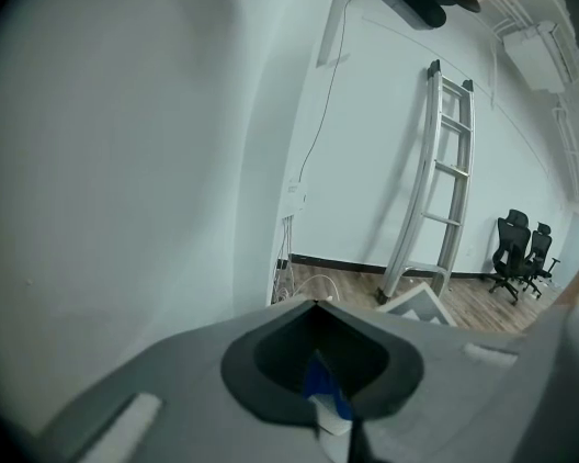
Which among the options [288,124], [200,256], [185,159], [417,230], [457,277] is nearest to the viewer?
[185,159]

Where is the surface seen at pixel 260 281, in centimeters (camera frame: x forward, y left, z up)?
(51.1, 9.2, -15.5)

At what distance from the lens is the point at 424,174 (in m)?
0.786

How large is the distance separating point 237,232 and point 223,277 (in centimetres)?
12.8

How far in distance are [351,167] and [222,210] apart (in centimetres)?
95.0

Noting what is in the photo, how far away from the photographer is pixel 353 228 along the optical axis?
1.173 metres

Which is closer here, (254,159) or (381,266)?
(254,159)

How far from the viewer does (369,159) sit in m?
0.984

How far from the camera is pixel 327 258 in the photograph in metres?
1.275

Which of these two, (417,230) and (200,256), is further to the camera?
(417,230)

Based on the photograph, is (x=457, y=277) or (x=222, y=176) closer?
(x=222, y=176)

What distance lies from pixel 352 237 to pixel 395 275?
1.386 ft

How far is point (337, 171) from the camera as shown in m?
1.034

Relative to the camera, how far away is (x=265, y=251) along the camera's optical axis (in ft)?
1.555

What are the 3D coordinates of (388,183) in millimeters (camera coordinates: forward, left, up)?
(1029, -714, 341)

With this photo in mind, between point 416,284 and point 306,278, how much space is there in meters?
0.999

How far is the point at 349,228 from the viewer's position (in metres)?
1.175

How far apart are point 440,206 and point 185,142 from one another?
164.6cm

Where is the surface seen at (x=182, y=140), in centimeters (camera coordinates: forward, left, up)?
(18.8, 14.8, 11.7)

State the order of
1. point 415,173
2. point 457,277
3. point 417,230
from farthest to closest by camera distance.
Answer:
point 457,277, point 415,173, point 417,230

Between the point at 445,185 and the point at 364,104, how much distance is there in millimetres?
950

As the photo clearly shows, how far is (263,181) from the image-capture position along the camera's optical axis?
0.403 meters

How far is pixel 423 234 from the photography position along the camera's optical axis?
1.089m
